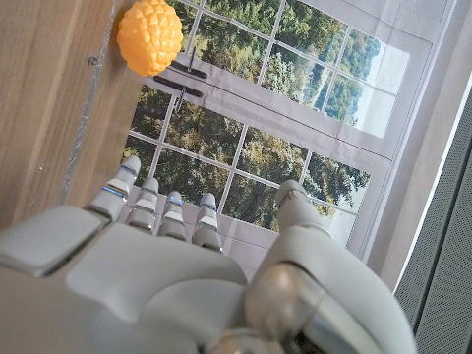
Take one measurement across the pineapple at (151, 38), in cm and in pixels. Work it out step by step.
True span ~ 9.3 cm
Opposite edges: (116, 38), (182, 38)
Apparent span = 182 - 116 = 66 px
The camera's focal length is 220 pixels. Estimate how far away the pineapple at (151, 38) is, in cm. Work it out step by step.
Depth = focal length * true span / apparent span = 220 * 9.3 / 66 = 31.0 cm
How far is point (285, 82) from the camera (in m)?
0.585
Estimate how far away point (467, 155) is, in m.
1.119
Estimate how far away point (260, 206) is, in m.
0.598
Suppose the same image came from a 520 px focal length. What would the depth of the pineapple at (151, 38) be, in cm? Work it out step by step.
Depth = focal length * true span / apparent span = 520 * 9.3 / 66 = 73.3 cm
